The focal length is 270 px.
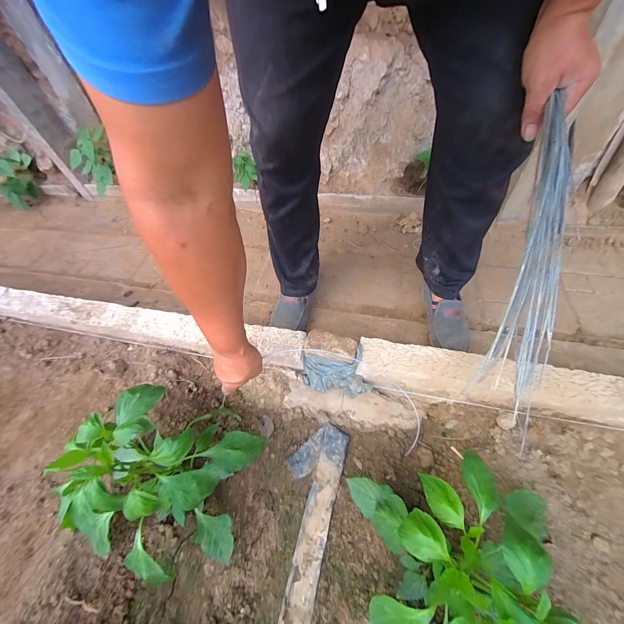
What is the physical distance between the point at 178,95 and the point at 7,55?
1628 mm

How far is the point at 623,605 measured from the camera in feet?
1.47

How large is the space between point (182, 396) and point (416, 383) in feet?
1.89

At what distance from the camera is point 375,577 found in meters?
0.52

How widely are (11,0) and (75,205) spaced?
69.9cm

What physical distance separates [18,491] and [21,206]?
1358 mm

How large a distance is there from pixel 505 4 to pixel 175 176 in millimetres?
476

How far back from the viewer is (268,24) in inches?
15.03

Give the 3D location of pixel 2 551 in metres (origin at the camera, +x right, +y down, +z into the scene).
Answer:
(-0.653, 0.506, 0.566)

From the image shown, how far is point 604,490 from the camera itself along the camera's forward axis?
1.739ft

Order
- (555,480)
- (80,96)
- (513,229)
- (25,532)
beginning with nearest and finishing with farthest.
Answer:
(555,480)
(25,532)
(513,229)
(80,96)

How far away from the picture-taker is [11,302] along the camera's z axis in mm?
782

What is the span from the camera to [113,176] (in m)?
1.13

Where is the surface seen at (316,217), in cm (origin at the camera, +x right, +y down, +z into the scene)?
(1.2, -23.1, 65.7)

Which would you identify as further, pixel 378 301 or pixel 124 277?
pixel 124 277

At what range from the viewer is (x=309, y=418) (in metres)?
0.69

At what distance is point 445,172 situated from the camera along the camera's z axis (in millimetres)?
520

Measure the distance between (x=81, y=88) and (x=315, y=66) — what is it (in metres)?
1.27

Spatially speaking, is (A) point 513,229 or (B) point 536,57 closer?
(B) point 536,57

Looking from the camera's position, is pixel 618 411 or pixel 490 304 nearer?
pixel 618 411

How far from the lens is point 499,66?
0.38 metres

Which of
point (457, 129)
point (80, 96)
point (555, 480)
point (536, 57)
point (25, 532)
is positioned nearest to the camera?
point (536, 57)

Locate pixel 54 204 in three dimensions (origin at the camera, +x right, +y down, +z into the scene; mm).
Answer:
(-1295, -540, 1346)
